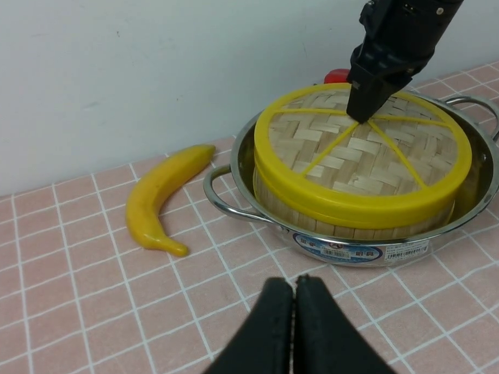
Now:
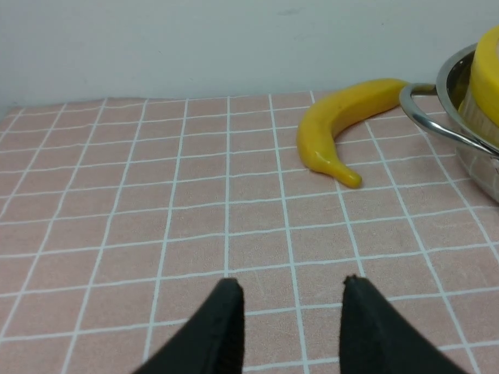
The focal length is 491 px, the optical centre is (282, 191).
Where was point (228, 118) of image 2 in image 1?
[58, 210]
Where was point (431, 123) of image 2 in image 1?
[227, 208]
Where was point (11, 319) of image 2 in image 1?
out of view
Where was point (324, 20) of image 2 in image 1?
[127, 105]
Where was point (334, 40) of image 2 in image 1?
[140, 119]
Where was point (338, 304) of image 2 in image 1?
[188, 363]
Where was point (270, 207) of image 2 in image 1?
[116, 292]
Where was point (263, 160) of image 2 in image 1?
[100, 247]
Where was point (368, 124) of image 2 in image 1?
[186, 189]
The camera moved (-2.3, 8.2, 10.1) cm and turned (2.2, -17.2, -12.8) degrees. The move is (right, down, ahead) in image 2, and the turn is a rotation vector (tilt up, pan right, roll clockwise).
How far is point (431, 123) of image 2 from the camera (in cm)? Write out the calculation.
Match in image 1: (227, 208)
Lens distortion: small
Without the rotation = (227, 208) rotated by (-2.2, 17.2, 12.8) degrees = (370, 231)
Parallax in y = 231 - 123 = 108 px
Pixels from centre = 231 - 191 = 40 px
Depth = (focal length * move down - pixels from centre * move ahead) / parallax = (491 * 8.2 - 40 * 10.1) / 108 = (4026.2 - 404) / 108 = 3622.2 / 108 = 33.5 cm
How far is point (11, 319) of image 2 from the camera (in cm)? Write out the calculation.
Match in image 1: out of view, so can't triangulate
Depth by eye: about 32.0 cm
